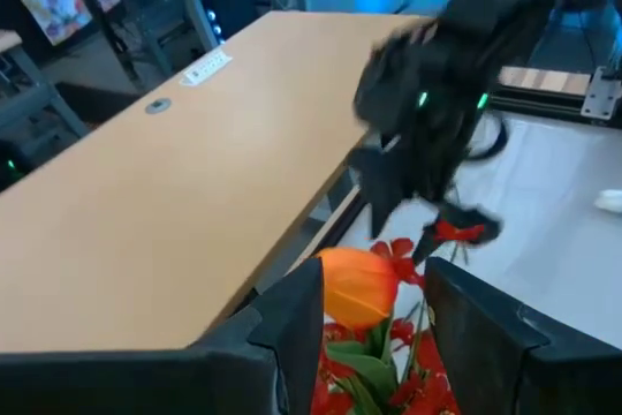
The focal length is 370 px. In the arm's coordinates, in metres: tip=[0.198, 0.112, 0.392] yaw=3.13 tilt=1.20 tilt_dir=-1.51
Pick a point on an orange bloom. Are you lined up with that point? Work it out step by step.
Orange bloom: at (357, 287)
Going straight down, the gripper lands: below the picture
Error right in the picture ≈ -0.010 m
Error up in the picture ≈ 0.027 m
Picture right, in the arm's axes = (cos(yaw), sin(yaw)) = (cos(3.13), sin(3.13)) = (-1.000, 0.012)
Picture up, in the arm's axes = (-sin(yaw), cos(yaw)) = (-0.012, -1.000)
Move = error right × picture right + error up × picture up = -0.010 × (-1.000, 0.012) + 0.027 × (-0.012, -1.000) = (0.010, -0.027) m
Goal = tip + move = (0.198, 0.112) + (0.010, -0.027) = (0.208, 0.085) m
Length of the move = √(0.010² + (-0.027)²) = 0.029 m
Lined up (within 0.02 m)? 0.029 ≥ 0.02, so no
